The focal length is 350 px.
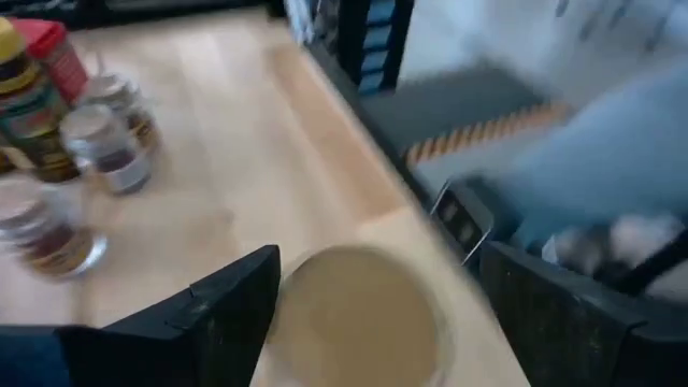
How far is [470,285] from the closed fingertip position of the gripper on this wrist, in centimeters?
15.7

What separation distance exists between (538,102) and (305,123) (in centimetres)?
170.1

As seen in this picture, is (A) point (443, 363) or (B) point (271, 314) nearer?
(B) point (271, 314)

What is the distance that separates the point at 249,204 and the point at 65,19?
14.14 inches

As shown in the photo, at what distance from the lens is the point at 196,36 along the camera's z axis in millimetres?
428

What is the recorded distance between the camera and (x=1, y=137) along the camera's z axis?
231 millimetres

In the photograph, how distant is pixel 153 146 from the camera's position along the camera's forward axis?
300 millimetres

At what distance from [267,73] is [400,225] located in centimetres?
23.6

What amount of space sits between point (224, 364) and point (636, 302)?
0.08m

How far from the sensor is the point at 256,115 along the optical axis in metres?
0.34

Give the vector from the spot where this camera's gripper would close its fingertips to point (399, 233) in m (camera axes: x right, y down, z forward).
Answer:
(0.030, 0.009, 0.153)

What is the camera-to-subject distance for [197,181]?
0.924 ft

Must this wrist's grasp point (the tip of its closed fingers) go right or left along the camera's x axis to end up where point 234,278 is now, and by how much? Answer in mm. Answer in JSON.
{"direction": "left", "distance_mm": 35}

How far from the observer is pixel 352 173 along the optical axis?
11.78 inches

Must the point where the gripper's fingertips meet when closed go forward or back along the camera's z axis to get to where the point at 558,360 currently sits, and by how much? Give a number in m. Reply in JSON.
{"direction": "back", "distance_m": 0.037}

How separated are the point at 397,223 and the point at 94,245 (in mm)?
211

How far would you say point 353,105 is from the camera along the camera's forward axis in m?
0.36

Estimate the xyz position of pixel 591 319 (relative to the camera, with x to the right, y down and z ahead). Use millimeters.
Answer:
(45, 23, 63)

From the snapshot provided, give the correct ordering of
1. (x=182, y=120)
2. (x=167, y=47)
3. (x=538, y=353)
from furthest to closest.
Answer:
(x=167, y=47), (x=182, y=120), (x=538, y=353)

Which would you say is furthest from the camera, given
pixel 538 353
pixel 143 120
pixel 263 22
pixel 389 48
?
pixel 389 48

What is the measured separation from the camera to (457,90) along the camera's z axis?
1692mm

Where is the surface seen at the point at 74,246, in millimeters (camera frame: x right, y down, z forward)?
(-169, 31, 214)

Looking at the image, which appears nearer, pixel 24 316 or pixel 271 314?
pixel 271 314

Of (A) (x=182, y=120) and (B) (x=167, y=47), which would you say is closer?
(A) (x=182, y=120)

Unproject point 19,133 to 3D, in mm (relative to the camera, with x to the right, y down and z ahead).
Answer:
(-219, -42, 231)

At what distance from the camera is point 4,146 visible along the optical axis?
9.44 inches

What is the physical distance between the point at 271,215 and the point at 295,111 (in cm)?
12.9
